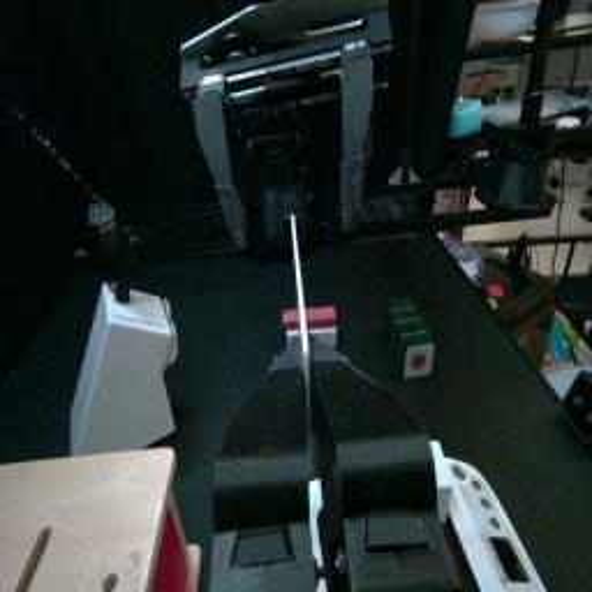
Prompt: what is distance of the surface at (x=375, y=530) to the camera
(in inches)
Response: around 2.9 inches

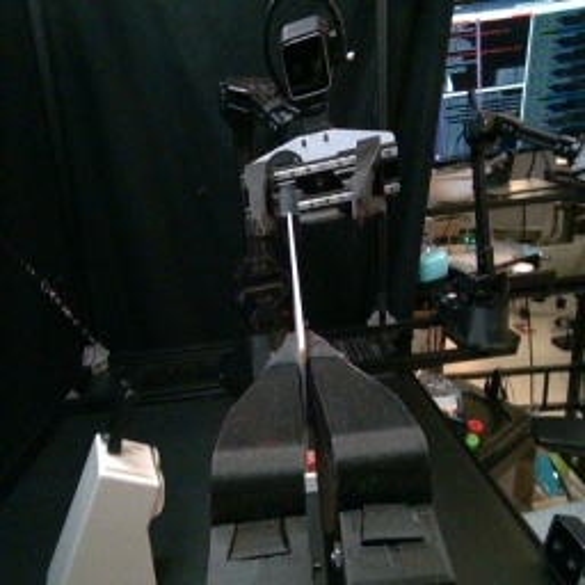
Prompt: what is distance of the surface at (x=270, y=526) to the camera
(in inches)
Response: around 2.8 inches

